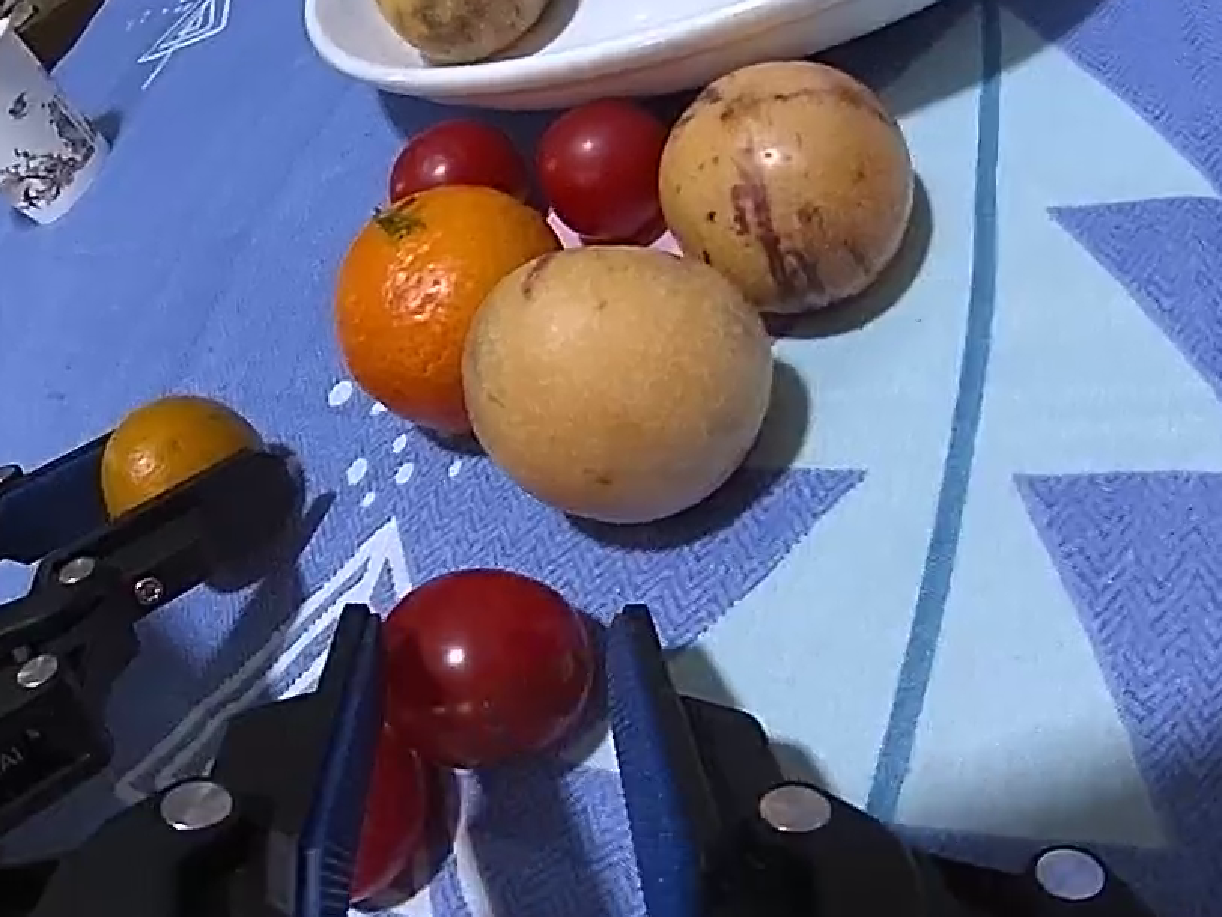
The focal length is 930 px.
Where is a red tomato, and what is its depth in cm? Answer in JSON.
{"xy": [489, 666], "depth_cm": 11.7}
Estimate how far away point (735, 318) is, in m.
0.123
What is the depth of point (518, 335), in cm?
13.1
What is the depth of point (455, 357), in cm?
15.5
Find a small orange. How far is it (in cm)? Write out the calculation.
Pixel: (422, 265)
Edge pixels: (377, 401), (484, 187)
Size in the image = sqrt((484 - 377)^2 + (401 - 187)^2) = 239 px
Actual size: about 4.2 cm
Depth = focal length * actual size / size in the image = 930 * 4.2 / 239 = 16.3 cm
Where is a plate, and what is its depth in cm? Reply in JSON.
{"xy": [647, 41], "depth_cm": 15.4}
